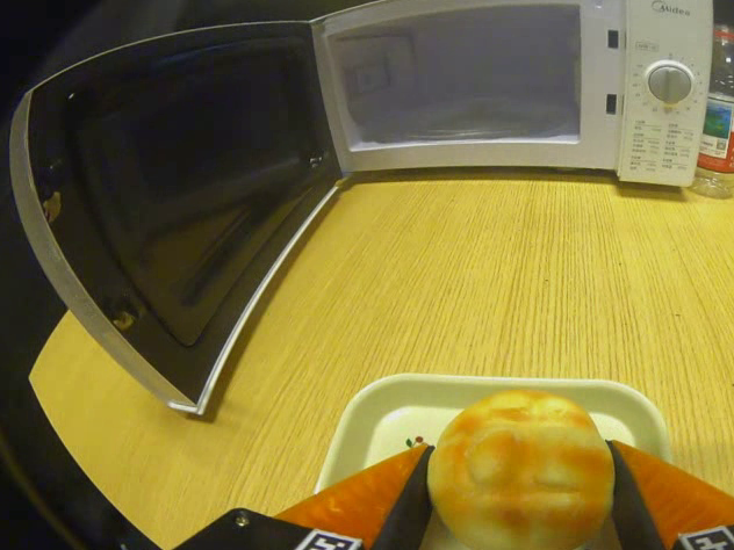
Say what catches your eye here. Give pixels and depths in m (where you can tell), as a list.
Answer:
- white tray (371, 415): 0.184 m
- wooden table (581, 265): 0.243 m
- water bottle (725, 113)
- bread bun (520, 473): 0.090 m
- microwave (662, 91): 0.204 m

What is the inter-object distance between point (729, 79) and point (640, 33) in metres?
0.106

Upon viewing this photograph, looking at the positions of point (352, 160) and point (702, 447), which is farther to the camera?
point (352, 160)

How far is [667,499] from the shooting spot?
0.063 m

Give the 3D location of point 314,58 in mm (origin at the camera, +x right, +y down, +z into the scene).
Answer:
(-84, -256, 344)

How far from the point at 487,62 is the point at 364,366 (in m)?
0.319

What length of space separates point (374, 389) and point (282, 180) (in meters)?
0.257

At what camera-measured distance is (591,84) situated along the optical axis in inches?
9.39

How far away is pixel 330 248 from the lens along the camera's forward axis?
0.365 m

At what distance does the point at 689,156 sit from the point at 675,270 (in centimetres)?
13.9

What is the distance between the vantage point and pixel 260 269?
0.320 meters

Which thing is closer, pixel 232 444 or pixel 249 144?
pixel 232 444

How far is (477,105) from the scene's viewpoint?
332mm

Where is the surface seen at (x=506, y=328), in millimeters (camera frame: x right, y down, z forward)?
(83, 37, 214)

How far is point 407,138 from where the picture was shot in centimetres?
39.2

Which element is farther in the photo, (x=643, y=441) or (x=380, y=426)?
(x=380, y=426)

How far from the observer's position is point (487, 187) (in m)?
0.382

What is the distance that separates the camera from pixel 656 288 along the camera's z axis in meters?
0.198
